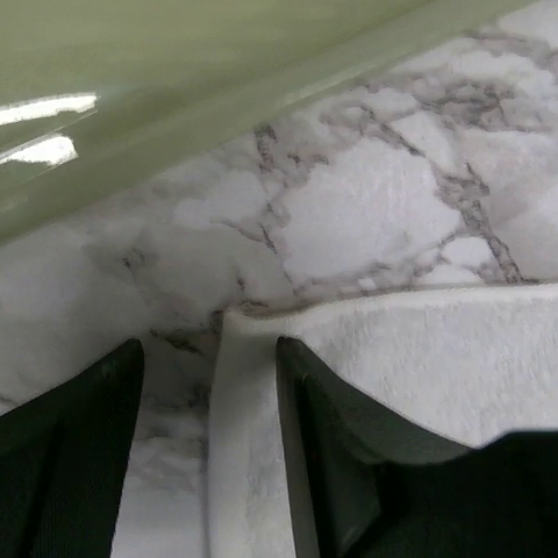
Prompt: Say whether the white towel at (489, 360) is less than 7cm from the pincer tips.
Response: no

